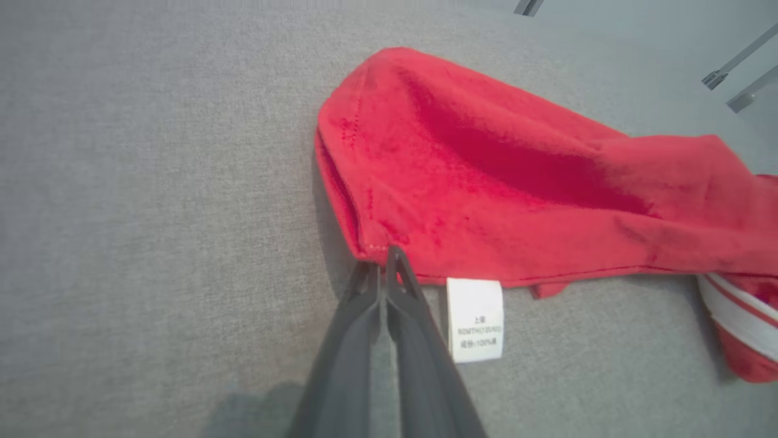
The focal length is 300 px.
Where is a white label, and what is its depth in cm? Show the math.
Position in the image: (474, 320)
Edges: (474, 280), (476, 361)
Apparent size = sqrt((476 - 474)**2 + (361 - 280)**2) = 81 px
Physical size ~ 3.3 cm
Depth = focal length * physical size / apparent size = 300 * 3.3 / 81 = 12.2 cm
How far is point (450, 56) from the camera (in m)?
0.231
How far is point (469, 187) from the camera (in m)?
0.150
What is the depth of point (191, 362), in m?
0.095
